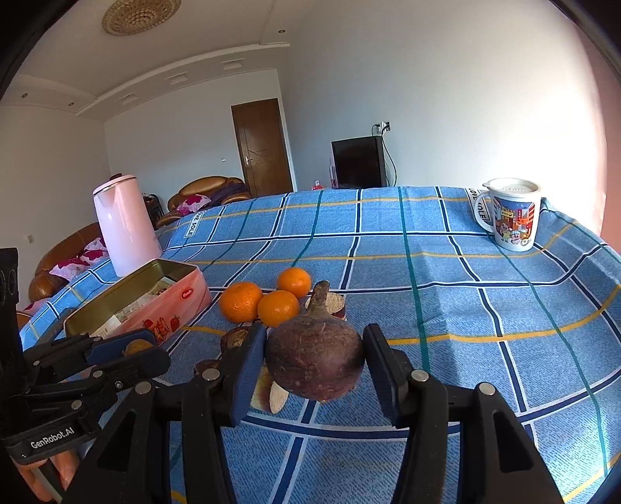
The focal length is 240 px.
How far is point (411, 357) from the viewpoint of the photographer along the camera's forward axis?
159 mm

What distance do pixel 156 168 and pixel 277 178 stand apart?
2340mm

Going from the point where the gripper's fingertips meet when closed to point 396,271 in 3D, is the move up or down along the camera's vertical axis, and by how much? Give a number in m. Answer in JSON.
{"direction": "up", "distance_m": 0.031}

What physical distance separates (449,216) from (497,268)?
0.492 ft

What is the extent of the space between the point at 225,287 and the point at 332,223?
214 millimetres

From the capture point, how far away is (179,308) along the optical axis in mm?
236

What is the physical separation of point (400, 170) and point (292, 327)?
1.716m

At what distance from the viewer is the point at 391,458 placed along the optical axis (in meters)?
0.096

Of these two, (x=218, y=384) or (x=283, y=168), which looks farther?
(x=283, y=168)

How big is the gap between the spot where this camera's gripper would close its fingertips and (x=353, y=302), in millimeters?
114

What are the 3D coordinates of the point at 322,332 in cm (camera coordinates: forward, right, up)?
(10.0, 0.4, -2.8)

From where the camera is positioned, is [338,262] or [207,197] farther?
[207,197]

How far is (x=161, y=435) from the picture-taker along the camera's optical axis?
0.167 feet

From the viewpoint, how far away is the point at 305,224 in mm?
428

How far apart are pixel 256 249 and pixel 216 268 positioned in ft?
0.255

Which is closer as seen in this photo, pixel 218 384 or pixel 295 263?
pixel 218 384

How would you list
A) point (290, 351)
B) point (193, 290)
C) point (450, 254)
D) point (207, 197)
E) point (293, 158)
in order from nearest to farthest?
1. point (290, 351)
2. point (193, 290)
3. point (450, 254)
4. point (207, 197)
5. point (293, 158)

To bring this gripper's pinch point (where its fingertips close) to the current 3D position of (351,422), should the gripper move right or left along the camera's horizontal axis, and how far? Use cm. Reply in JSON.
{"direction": "right", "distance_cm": 2.3}

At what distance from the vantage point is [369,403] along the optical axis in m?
0.136

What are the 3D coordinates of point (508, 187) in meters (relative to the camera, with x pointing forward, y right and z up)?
(0.262, 0.302, 0.124)

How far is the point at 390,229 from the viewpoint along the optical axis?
379 mm

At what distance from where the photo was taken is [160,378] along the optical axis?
0.167m

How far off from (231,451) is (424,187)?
480mm

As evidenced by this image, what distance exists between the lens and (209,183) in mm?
3488

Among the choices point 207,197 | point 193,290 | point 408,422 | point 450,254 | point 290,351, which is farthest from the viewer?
point 207,197

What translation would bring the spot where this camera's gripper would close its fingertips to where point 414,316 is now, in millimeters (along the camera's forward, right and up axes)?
(68, 89, -8)

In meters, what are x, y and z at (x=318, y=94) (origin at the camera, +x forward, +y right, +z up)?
(2.297, 0.057, 2.052)
